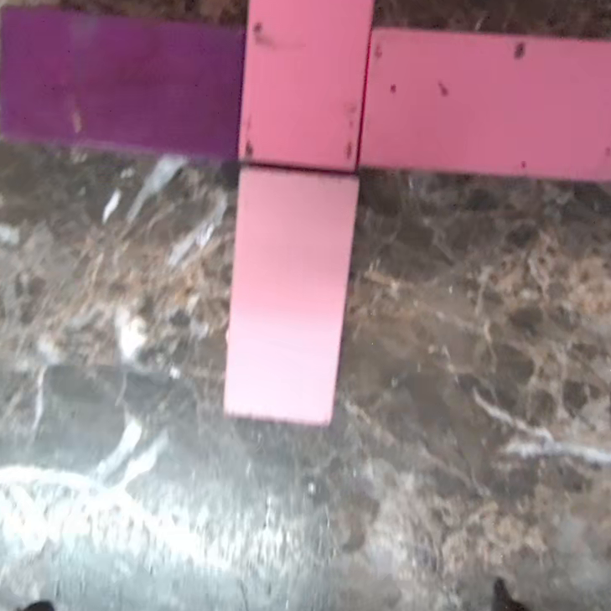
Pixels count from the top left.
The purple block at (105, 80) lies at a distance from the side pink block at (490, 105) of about 9.3 centimetres.
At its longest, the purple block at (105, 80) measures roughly 5.9 centimetres.
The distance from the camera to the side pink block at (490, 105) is 13.3 centimetres.
